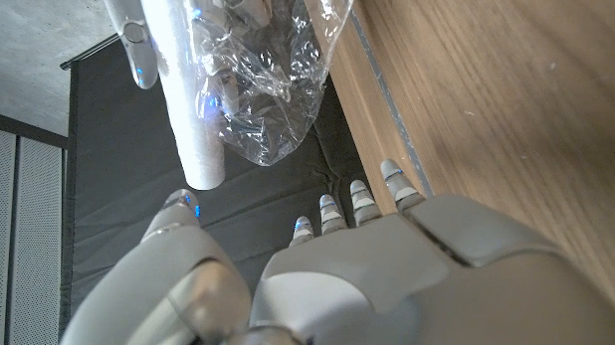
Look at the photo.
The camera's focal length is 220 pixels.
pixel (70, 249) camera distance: 59.3 centimetres.
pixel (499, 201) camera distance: 15.1 centimetres.
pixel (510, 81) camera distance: 12.0 centimetres.
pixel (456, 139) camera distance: 17.5 centimetres.
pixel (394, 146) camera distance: 30.1 centimetres.
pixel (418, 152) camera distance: 24.0 centimetres.
